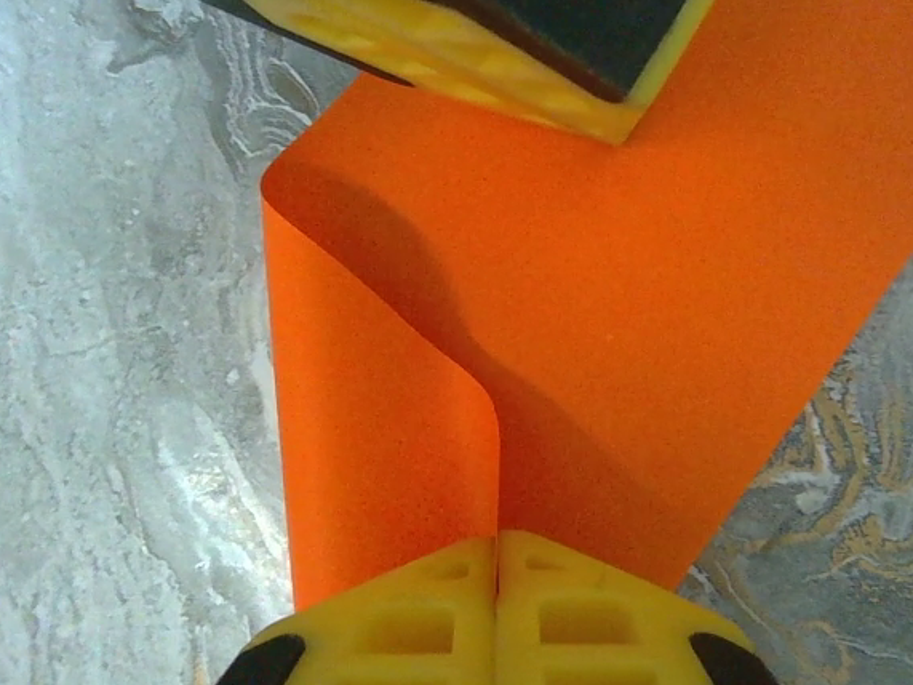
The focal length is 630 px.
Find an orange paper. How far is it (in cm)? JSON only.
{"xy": [603, 325], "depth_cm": 10.3}
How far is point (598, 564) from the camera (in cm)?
7.9
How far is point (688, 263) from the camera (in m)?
0.101
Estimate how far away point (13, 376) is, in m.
0.125
